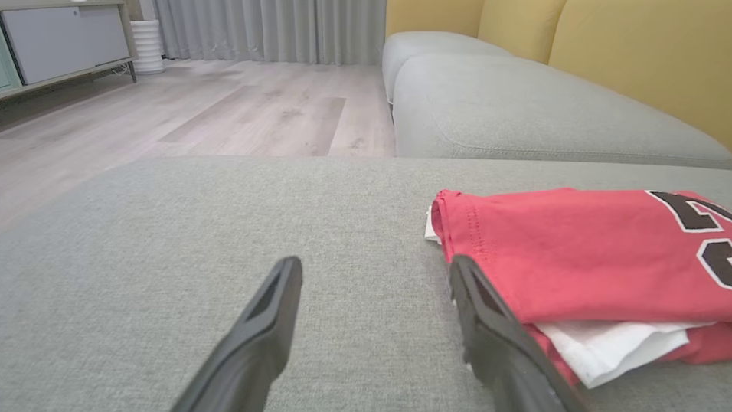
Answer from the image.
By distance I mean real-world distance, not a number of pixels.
| distance between the spot at pixel column 649, row 270 and the spot at pixel column 117, row 223 | 37 centimeters |
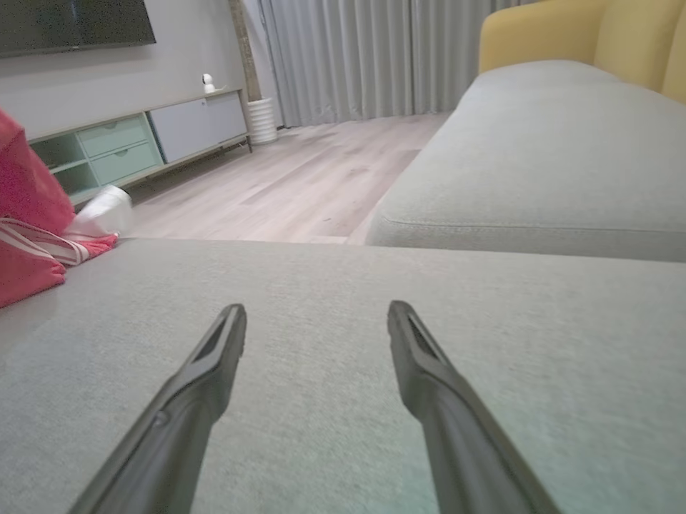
| distance between the spot at pixel column 321, row 201 and the spot at pixel column 268, row 195 | 36 centimeters |
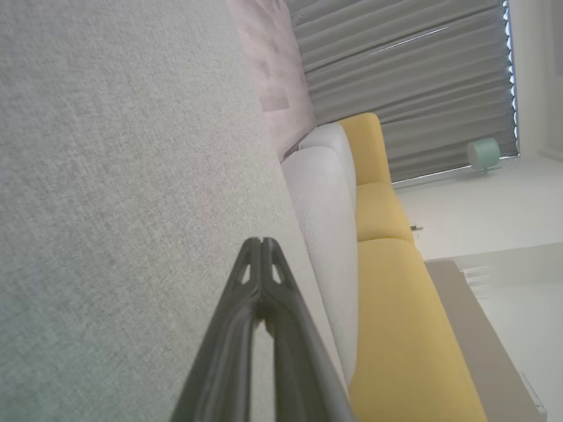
| distance between the spot at pixel column 30, row 235 and the yellow cushion at column 387, row 293 | 131 centimeters |
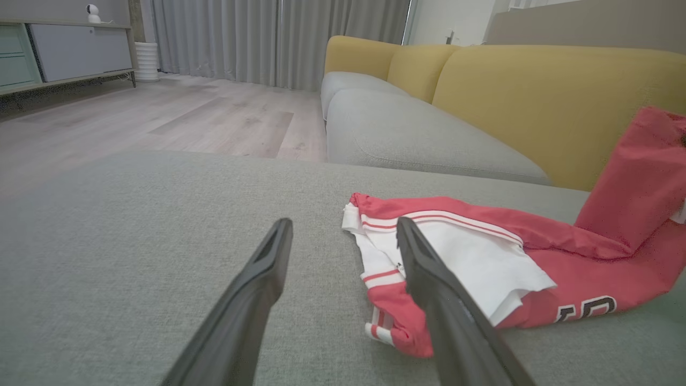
| distance between the spot at pixel column 180, row 193 and the yellow backrest at column 536, row 96 | 101 centimeters |
